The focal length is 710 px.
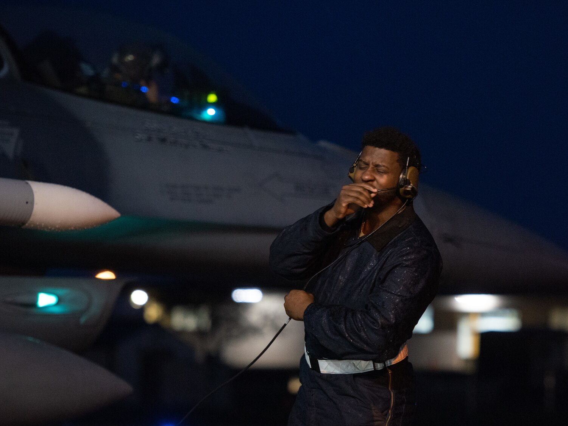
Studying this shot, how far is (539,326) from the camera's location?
117 ft

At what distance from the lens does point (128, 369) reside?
27.3m

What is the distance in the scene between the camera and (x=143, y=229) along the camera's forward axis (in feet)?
19.2

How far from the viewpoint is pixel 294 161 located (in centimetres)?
657

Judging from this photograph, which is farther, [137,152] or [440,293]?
[440,293]

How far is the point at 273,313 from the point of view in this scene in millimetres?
42137

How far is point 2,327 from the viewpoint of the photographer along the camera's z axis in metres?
5.34

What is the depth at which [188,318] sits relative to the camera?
4239 centimetres

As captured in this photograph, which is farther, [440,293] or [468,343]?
[468,343]

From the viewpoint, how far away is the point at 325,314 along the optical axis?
2.51 m

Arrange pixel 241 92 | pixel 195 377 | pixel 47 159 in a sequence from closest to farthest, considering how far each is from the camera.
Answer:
pixel 47 159
pixel 241 92
pixel 195 377

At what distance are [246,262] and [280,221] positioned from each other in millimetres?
495

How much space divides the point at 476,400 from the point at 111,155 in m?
14.1

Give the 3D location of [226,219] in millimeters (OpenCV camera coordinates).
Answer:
(-488, 51, 5976)

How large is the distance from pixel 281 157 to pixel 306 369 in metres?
3.89

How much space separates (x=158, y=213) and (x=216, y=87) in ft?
5.47

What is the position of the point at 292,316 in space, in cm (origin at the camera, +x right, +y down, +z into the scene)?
(3, 39, 269)

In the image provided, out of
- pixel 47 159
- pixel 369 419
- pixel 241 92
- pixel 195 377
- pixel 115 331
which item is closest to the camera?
pixel 369 419

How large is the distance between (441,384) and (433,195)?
44.3 feet

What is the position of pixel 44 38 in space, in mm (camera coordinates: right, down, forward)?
(-2049, -1496, 6083)

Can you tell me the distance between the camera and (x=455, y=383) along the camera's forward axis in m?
18.8

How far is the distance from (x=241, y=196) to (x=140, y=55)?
1.60 meters

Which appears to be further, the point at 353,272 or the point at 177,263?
the point at 177,263
